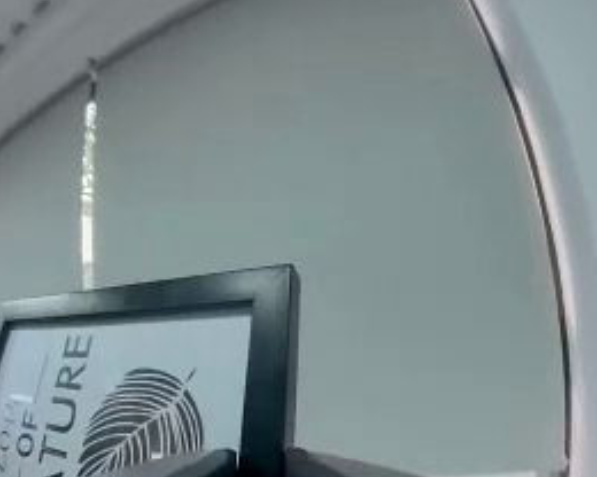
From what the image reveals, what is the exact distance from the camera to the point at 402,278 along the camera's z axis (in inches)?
46.76

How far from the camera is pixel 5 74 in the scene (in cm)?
186.6

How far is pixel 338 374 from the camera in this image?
1198 mm

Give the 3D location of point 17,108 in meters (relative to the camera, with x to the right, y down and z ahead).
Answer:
(-2.153, -1.080, 2.155)

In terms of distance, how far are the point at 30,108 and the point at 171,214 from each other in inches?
71.96

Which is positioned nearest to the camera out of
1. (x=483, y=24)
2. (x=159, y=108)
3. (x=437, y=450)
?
(x=437, y=450)

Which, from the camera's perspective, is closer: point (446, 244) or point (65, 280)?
point (446, 244)

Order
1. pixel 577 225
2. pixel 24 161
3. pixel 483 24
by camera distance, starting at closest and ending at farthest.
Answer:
pixel 577 225, pixel 483 24, pixel 24 161

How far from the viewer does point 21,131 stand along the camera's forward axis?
2256mm

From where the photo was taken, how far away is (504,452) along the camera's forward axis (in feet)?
3.165

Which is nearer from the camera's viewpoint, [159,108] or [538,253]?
[538,253]

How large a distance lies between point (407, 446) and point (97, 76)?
2613 mm

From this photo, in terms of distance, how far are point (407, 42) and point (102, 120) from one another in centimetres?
170.2

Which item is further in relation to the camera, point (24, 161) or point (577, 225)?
point (24, 161)

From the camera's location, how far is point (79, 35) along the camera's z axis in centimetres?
178.0

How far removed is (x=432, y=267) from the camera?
3.810 feet

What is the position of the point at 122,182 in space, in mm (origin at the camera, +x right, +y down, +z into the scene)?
(-933, -318, 1721)

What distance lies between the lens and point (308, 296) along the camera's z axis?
1286 millimetres

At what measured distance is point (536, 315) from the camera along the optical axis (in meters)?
1.026

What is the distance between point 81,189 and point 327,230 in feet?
4.991

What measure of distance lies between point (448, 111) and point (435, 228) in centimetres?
43.9

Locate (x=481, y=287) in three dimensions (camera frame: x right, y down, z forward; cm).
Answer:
(60.9, 15.4, 110.0)

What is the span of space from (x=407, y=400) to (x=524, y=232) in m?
0.686
